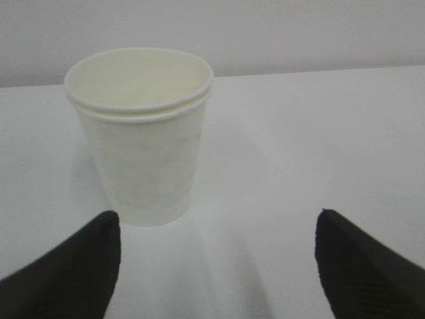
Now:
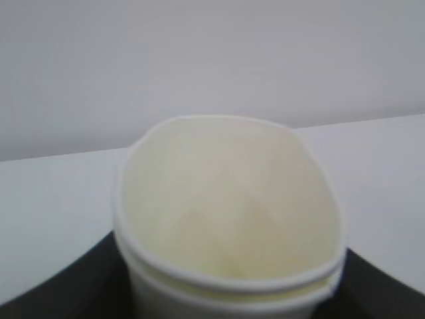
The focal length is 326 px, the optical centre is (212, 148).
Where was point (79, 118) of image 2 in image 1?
[88, 55]
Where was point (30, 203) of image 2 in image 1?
[52, 118]
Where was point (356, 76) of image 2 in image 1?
[330, 30]
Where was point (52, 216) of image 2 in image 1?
[69, 127]
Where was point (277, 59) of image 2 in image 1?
[259, 11]
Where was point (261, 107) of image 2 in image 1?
[244, 55]
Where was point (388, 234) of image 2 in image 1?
[319, 152]
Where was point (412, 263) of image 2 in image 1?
[329, 171]
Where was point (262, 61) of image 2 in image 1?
[246, 12]
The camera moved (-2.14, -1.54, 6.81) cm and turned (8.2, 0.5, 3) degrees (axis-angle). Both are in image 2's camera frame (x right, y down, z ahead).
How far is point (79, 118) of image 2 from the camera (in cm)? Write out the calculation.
In image 1: (88, 55)
Lens distortion: small
With the camera's turn undone = (88, 55) rotated by (-8.2, -0.5, -3) degrees = (85, 110)
Parallax in y = 110 - 118 = -8 px, too small to triangulate
Depth by eye ≈ 30.2 cm
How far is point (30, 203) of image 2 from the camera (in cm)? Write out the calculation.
In image 1: (52, 118)
Lens distortion: small
With the camera's turn undone = (52, 118) rotated by (-8.2, -0.5, -3) degrees = (48, 173)
Parallax in y = 173 - 203 = -30 px
Pixels from centre = 173 - 148 = 25 px
Depth = (focal length * move down - pixels from centre * move ahead) / parallax = (326 * (-1.54) - 25 * 6.81) / (-30) = (-502.04 - 170.25) / (-30) = -672.29 / (-30) = 22.4 cm
